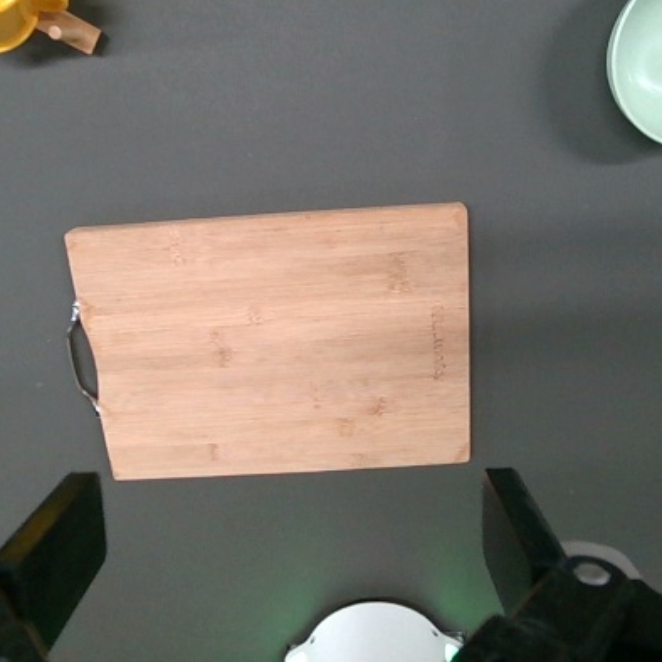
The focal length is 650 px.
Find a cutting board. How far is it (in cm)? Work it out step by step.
Location: (271, 340)
Endpoints: (92, 354), (470, 332)
Apparent size = √((470 − 92)² + (354 − 332)²) = 379 px
Actual size ≈ 32.7 cm
Depth = focal length × actual size ÷ apparent size = 650 × 32.7 ÷ 379 = 56.1 cm
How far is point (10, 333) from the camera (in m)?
0.571
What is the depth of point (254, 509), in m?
0.620
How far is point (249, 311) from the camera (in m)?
0.551
